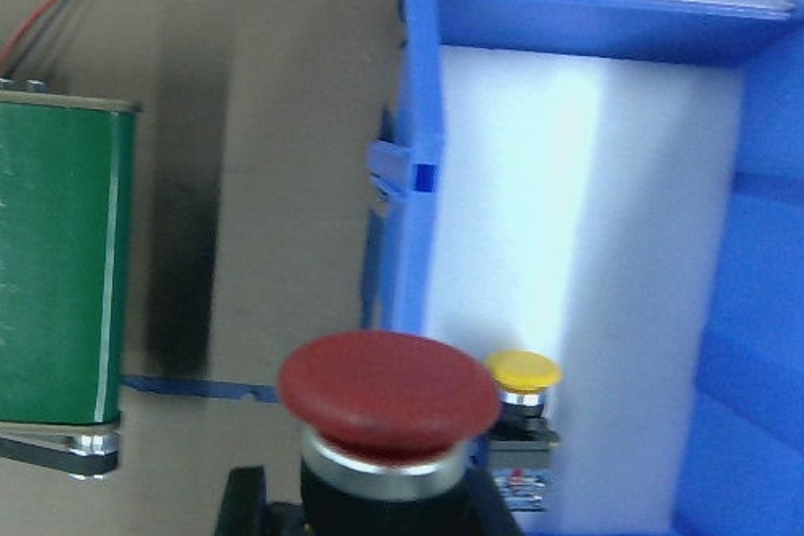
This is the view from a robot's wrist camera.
Seen from the camera, does the yellow-capped button at [519, 371] have to move closer or farther to get over to the red-capped button at [387, 395]? Format: JSON
Answer: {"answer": "closer"}
Where the yellow-capped button at [519, 371] is the reference, is the red-capped button at [387, 395] right or left of it in the photo? Format: JSON
Answer: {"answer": "left"}
Considering only width, is the red-capped button at [387, 395] narrow enough to pass between fingers opened to 6.3 cm? Format: JSON
Answer: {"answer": true}
